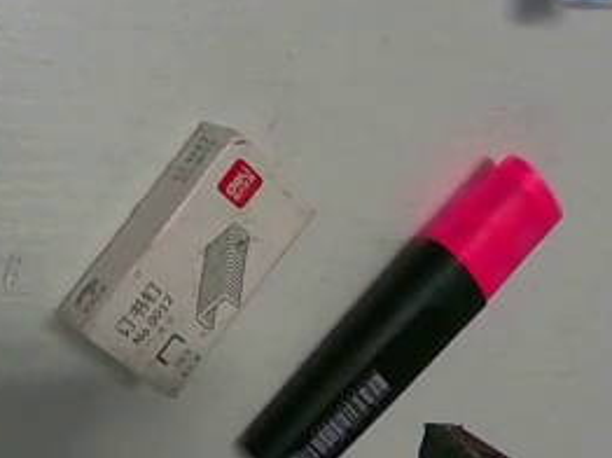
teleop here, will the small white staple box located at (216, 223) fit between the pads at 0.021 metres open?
no
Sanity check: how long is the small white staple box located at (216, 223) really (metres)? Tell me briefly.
Around 0.054 metres, longest side.
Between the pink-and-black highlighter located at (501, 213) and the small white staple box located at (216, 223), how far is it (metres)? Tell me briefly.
Around 0.086 metres, point to point.
